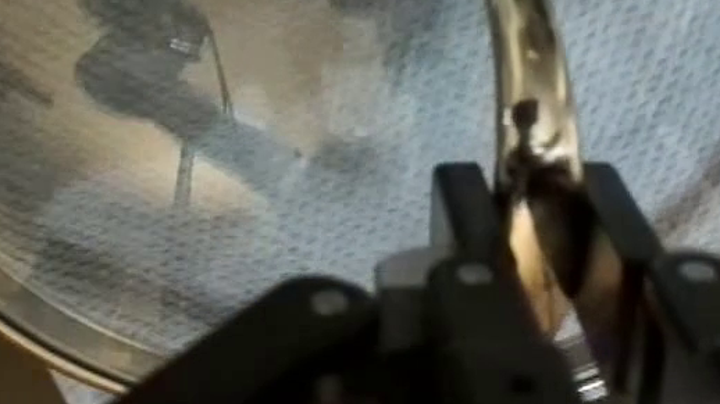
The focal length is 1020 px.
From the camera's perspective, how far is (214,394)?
0.343 ft

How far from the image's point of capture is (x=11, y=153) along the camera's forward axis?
290 millimetres

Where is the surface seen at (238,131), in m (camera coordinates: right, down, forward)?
(-0.035, -0.021, 0.294)

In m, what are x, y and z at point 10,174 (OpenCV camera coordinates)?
(-0.101, -0.008, 0.292)

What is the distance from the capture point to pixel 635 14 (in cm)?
28.5

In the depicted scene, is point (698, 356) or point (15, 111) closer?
point (698, 356)

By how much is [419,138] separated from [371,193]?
0.02m

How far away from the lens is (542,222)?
16.3cm

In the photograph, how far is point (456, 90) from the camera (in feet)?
0.96

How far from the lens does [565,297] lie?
16.5cm

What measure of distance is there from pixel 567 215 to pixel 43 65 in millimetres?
172

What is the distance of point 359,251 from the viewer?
1.034ft

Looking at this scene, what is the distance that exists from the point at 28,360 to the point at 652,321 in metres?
0.25

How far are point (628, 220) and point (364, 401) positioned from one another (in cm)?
5.2

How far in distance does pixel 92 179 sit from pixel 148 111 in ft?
0.09

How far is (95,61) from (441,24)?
97mm

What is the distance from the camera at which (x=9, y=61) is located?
277 millimetres

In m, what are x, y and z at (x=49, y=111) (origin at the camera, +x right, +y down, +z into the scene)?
(-0.088, -0.026, 0.286)

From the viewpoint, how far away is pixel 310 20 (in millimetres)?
280
